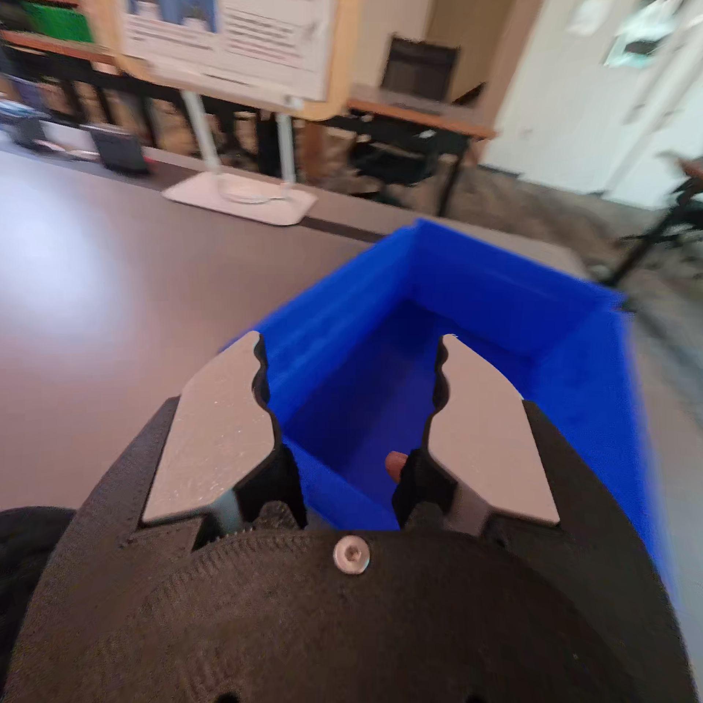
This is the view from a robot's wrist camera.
(1) Check whether the distance from the camera to the spot at <398, 140> exceeds 3000 mm.
Solution: no
(2) Camera-to-blue bin located at <593, 380> range? Roughly is fine. Answer in a sentence.
Solution: Measured from the camera, the blue bin located at <593, 380> is 232 mm away.
(3) Is the separation between the spot at <514, 182> and the camera under 5000 mm?
Solution: yes
(4) The blue bin located at <593, 380> from the spot at <491, 204>, distance? Roughly is fine. Reply in plain English.
Solution: Straight-line distance, the blue bin located at <593, 380> to the spot at <491, 204>: 3421 mm.
